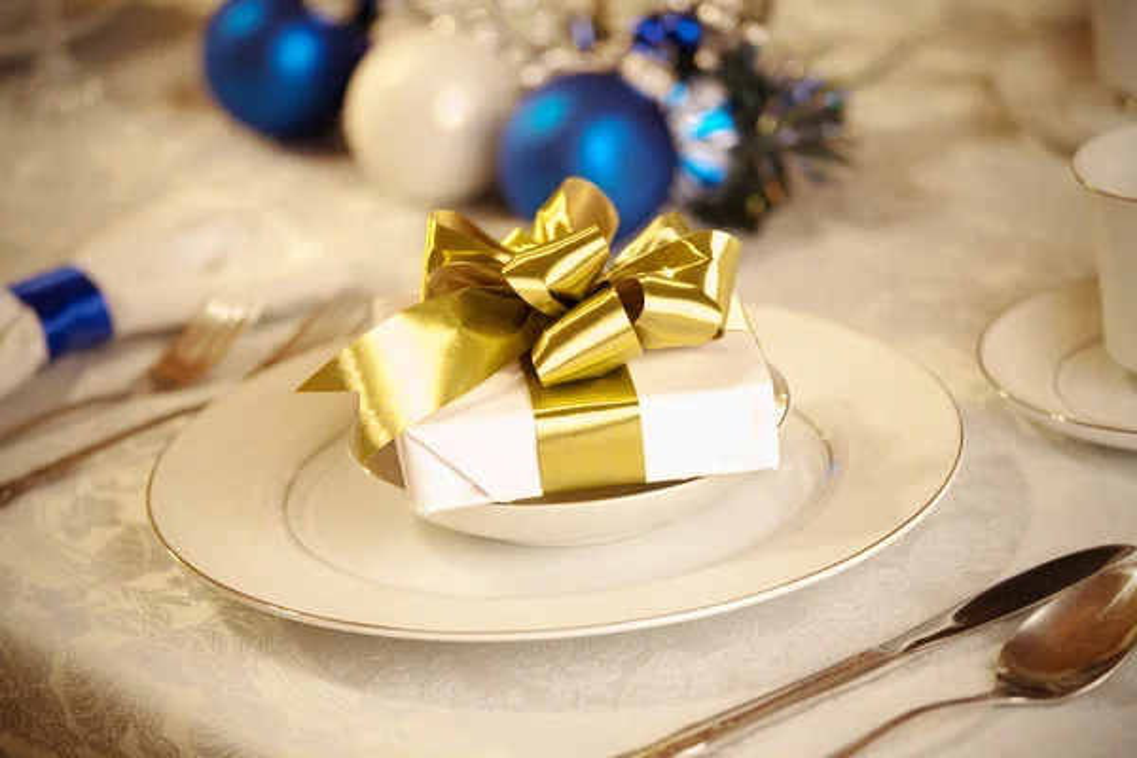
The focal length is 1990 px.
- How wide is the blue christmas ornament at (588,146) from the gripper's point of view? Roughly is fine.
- Approximately 70mm
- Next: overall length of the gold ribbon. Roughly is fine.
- Approximately 135mm
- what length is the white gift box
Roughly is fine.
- Approximately 109mm
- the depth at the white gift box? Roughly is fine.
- Approximately 579mm
